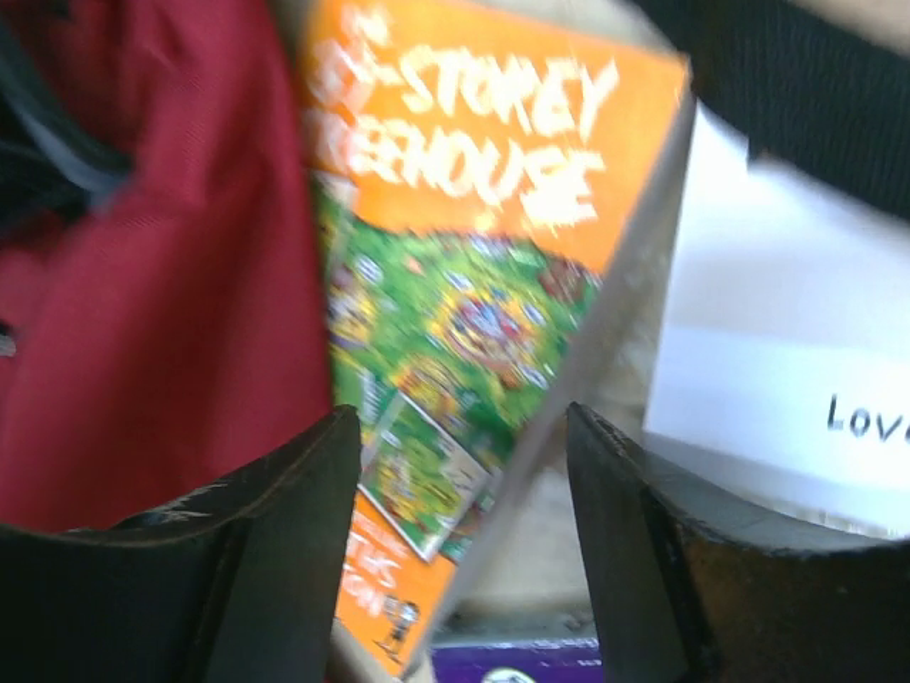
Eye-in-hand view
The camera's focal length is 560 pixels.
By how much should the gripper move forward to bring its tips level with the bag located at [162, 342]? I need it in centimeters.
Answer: 4.3 centimeters.
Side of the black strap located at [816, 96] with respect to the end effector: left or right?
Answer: Right.
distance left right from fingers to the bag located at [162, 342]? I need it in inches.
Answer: Left: 4.1 inches.
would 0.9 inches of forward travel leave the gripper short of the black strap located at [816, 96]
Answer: Yes.
